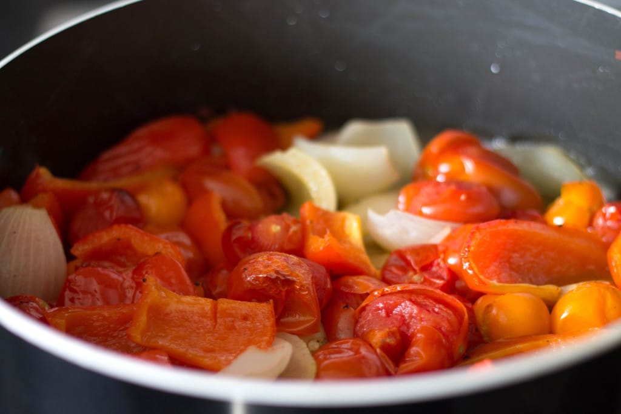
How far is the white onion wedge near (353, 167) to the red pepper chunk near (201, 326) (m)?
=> 0.117 meters
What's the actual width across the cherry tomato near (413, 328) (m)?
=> 0.032 meters
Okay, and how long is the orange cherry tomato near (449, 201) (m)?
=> 0.035 meters
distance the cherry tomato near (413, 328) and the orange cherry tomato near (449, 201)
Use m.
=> 0.069 meters
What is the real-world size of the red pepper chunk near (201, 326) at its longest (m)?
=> 0.040 meters
